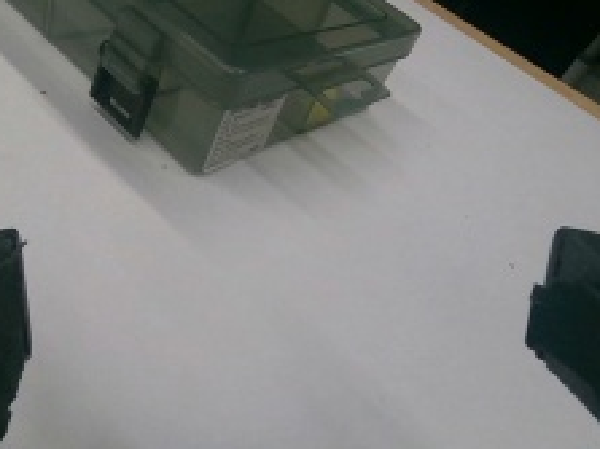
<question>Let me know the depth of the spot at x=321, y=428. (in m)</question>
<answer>roughly 0.159 m</answer>
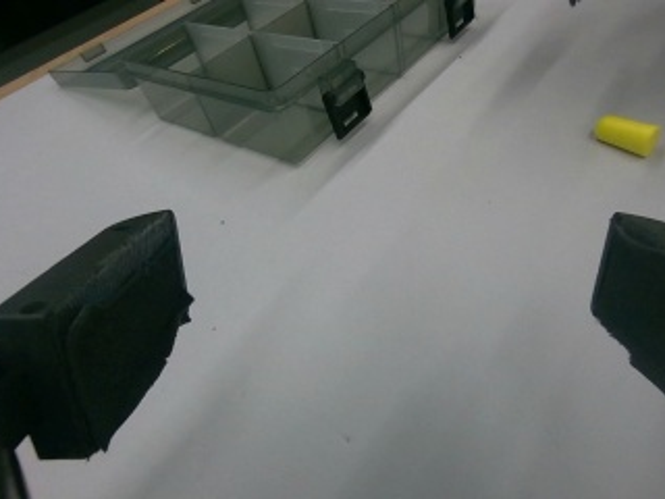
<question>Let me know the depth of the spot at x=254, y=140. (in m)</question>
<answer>roughly 0.238 m</answer>
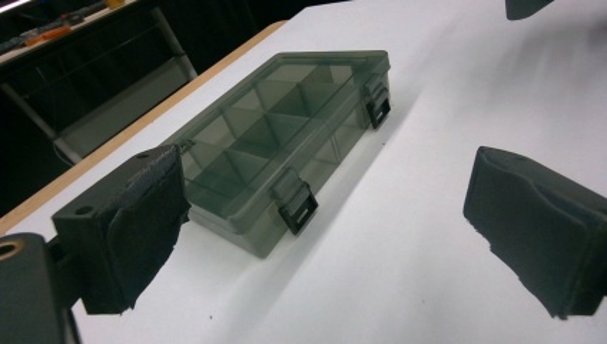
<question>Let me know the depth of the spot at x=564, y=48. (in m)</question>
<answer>roughly 0.274 m</answer>
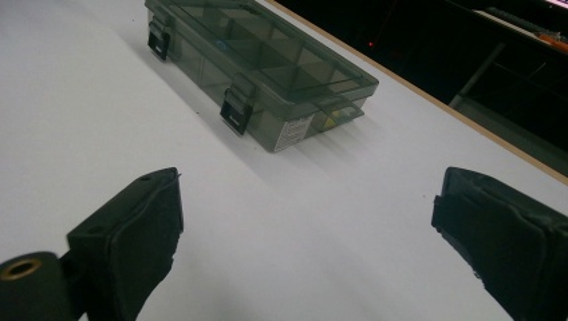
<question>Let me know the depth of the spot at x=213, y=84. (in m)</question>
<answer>roughly 0.239 m</answer>
